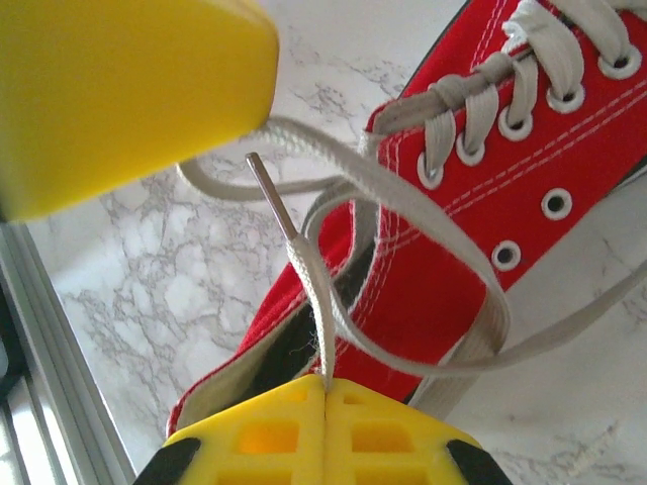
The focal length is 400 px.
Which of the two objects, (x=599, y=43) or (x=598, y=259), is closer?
(x=599, y=43)

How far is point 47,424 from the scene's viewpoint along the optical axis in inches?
9.92

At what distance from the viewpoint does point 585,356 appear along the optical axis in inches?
5.05

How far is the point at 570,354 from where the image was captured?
13.0cm

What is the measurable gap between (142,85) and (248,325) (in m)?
0.159

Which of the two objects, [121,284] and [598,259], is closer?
[598,259]

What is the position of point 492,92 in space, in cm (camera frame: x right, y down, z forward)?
(4.5, -4.1, 10.5)

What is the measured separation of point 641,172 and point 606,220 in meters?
0.019

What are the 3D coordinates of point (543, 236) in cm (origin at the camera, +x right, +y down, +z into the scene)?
(6.1, -0.2, 10.9)

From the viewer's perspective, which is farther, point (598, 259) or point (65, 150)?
point (598, 259)

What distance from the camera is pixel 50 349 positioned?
10.53 inches

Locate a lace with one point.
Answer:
(311,291)

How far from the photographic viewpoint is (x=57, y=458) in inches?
9.46

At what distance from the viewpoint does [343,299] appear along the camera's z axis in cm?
10.2

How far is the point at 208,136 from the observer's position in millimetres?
55

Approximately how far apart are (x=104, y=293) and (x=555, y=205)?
0.826ft

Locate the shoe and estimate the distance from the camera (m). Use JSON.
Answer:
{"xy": [455, 254], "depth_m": 0.091}

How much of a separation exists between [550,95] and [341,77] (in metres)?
0.116

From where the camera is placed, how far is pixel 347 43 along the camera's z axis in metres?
0.203
